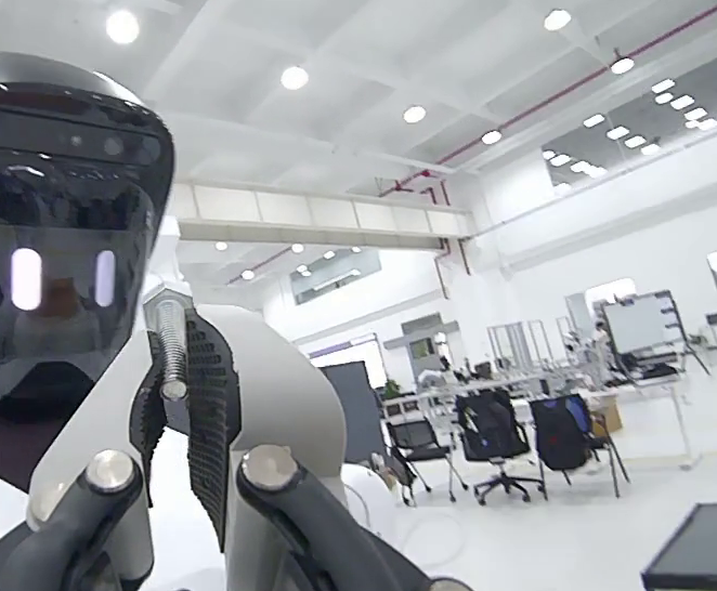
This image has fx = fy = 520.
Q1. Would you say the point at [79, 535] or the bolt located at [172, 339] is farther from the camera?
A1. It would be the bolt located at [172, 339].

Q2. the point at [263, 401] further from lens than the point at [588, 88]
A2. no

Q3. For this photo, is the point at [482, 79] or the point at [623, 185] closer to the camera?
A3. The point at [482, 79] is nearer.

